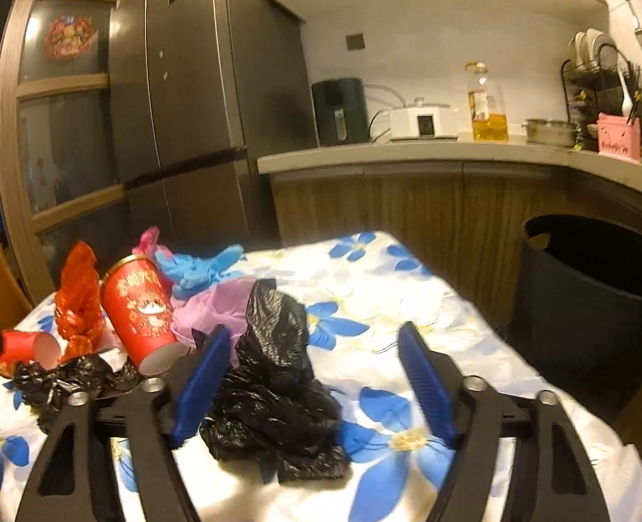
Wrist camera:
Pixel column 349, row 153 is more remote from the camera than the lilac bag at column 219, row 307 by 55.5 centimetres.
The counter at column 435, row 151 is more remote from the camera than pixel column 302, row 478 by 55.8 centimetres.
Pixel column 371, row 106 is more remote from the camera than pixel column 186, row 381 by 108.1 centimetres.
